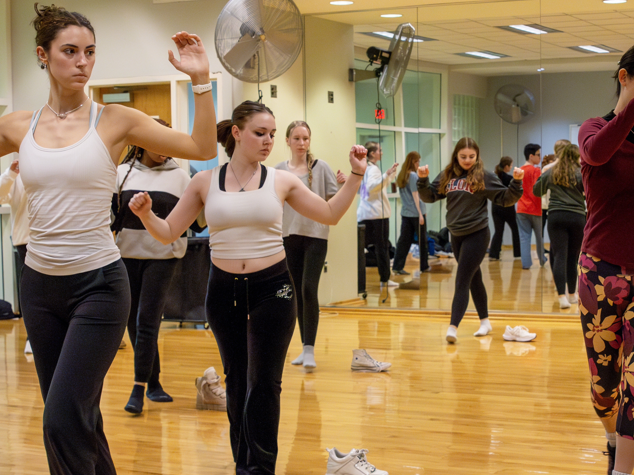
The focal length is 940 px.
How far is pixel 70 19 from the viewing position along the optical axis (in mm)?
2748

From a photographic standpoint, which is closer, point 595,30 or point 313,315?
point 313,315

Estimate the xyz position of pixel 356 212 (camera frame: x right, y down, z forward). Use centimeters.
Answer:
(43, -27, 1017)

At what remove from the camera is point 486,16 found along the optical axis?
9.04 metres

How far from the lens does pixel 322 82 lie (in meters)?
9.86

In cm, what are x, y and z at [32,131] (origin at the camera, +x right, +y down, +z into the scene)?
(-82, -30, 279)

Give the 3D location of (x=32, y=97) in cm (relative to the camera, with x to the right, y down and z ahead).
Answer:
(-297, -146, 1014)

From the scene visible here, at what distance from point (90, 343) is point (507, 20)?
7.18 m

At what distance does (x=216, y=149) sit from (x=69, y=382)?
31.1 inches

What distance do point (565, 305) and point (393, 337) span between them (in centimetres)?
195

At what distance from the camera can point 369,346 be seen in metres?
7.59

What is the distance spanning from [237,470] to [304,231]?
8.04 feet

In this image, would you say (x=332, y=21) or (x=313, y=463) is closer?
(x=313, y=463)

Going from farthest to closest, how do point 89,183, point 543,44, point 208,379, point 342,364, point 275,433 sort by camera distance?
point 543,44
point 342,364
point 208,379
point 275,433
point 89,183

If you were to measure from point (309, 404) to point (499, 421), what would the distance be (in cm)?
116

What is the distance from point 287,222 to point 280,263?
2425 millimetres

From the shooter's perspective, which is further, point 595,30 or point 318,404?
point 595,30

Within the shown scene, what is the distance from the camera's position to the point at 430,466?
4.15m

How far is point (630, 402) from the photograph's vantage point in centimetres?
320

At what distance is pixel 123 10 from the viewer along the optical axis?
378 inches

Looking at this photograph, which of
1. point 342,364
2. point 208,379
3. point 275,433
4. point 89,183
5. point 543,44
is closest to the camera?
point 89,183

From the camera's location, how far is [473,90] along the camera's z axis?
30.9ft

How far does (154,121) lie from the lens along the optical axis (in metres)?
2.95
